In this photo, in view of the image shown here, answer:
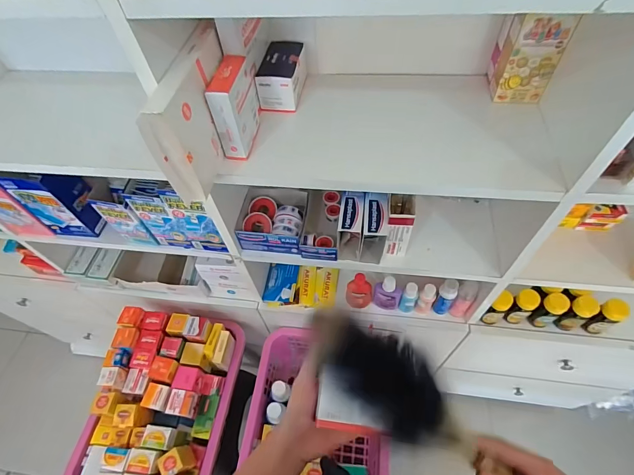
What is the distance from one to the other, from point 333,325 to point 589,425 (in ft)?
4.424

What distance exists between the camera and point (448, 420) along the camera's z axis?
336mm

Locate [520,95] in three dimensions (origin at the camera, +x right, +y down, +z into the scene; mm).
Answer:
(300, -210, 511)

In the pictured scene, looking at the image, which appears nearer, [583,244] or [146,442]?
[583,244]

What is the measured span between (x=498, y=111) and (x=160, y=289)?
2.591 ft

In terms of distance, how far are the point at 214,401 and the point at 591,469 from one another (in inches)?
50.68

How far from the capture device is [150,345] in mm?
800

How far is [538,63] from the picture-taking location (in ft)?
1.545

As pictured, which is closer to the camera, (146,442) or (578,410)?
(146,442)

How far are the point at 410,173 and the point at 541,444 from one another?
1234mm

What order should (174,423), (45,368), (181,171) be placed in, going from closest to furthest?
(181,171) < (174,423) < (45,368)

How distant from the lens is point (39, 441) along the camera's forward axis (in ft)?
4.521

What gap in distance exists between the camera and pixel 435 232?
2.170ft

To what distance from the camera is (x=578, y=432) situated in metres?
1.193

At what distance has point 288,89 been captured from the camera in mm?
517

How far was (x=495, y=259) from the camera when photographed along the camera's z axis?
61.8cm

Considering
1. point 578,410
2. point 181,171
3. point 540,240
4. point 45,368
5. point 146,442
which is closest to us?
point 181,171

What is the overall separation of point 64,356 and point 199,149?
5.201 ft

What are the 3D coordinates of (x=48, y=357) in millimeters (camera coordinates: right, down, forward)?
(-1161, 517, 1495)

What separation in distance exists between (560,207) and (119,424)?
0.894 metres

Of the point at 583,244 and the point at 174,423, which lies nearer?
the point at 583,244

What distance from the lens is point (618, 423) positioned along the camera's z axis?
116.0 cm

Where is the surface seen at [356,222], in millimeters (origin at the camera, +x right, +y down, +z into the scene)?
(65, -25, 572)
